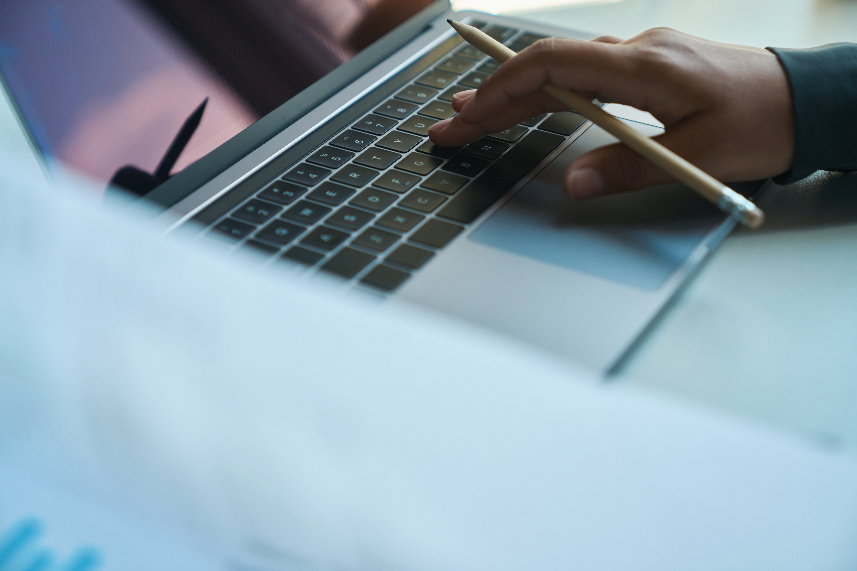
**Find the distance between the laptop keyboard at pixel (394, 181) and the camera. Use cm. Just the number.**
42.7

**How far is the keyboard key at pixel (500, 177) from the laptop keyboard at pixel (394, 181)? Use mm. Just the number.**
53

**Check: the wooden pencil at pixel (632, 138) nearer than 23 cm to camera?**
no

